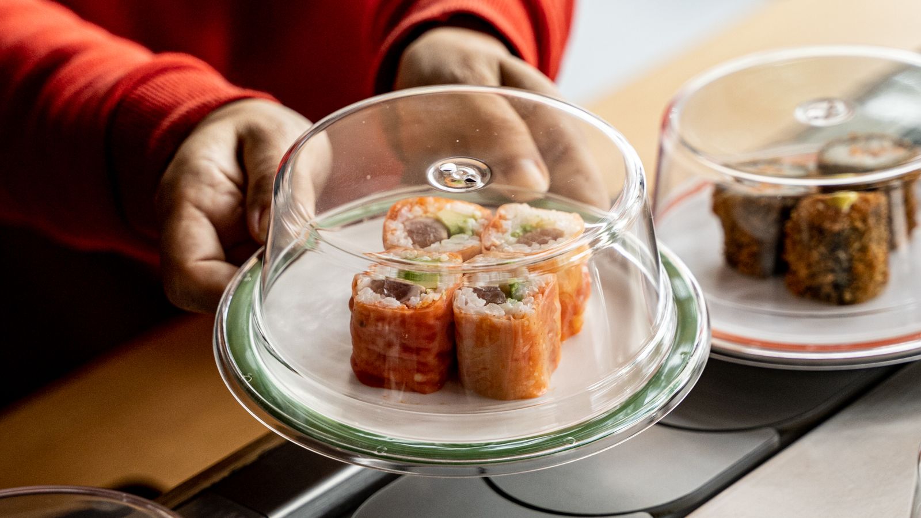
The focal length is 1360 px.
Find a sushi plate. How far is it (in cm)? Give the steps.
Pixel: (432, 444)
Endpoints: (237, 399), (679, 399)
Size in pixels = 679 - 237 = 442 px
True size ≈ 12.7 cm
Distance = focal length * true size / size in pixels = 1360 * 12.7 / 442 = 39.1 cm
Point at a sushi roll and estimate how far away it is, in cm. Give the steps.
Pixel: (404, 323)
Endpoints: (395, 387), (412, 249)
Size in pixels = sqrt((412 - 395)^2 + (387 - 249)^2) = 139 px
True size ≈ 4.1 cm
Distance = focal length * true size / size in pixels = 1360 * 4.1 / 139 = 40.1 cm
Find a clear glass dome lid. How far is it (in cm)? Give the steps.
Pixel: (461, 281)
Endpoints: (229, 303), (690, 281)
Size in pixels = sqrt((690 - 229)^2 + (303 - 281)^2) = 462 px
True size ≈ 14.1 cm
Distance = focal length * true size / size in pixels = 1360 * 14.1 / 462 = 41.5 cm
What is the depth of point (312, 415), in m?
0.39
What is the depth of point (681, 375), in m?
0.40
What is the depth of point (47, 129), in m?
0.54
